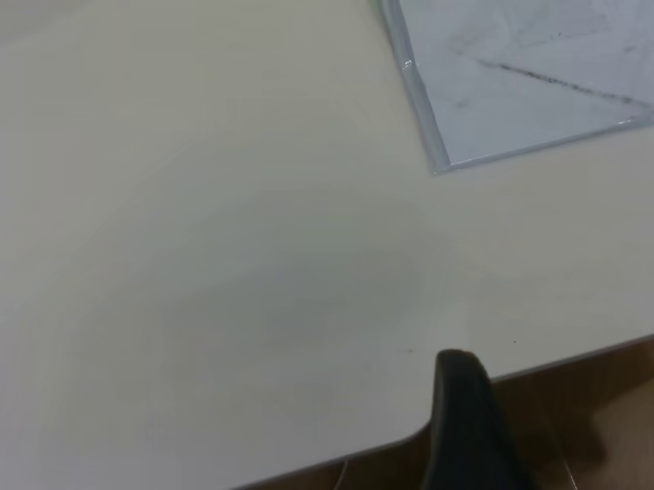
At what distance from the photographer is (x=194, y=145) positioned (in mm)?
528

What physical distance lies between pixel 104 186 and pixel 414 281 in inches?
10.36

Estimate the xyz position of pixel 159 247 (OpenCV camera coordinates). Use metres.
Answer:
(-0.136, -0.004, 0.490)

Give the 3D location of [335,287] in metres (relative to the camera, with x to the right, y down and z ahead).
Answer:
(0.001, 0.026, 0.469)

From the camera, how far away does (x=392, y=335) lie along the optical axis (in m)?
0.451

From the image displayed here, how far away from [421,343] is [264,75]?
27.8cm

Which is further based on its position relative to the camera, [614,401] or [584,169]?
[614,401]

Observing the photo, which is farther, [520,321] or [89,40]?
[89,40]

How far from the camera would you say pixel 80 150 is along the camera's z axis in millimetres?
532

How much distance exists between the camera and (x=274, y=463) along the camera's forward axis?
41.7 cm

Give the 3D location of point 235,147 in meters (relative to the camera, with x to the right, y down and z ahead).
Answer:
(-0.083, -0.088, 0.526)

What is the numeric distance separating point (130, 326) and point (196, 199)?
0.372ft

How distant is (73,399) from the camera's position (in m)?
0.441

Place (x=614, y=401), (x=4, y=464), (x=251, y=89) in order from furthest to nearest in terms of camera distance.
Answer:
(x=614, y=401)
(x=251, y=89)
(x=4, y=464)

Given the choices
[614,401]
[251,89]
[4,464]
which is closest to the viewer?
[4,464]

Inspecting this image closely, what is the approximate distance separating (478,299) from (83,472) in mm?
297

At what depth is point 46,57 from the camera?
1.894 ft

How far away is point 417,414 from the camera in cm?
42.7

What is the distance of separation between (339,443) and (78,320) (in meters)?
0.213

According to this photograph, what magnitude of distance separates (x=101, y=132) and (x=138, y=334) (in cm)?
18.9

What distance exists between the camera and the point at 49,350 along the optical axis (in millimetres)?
458

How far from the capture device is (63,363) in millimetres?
453
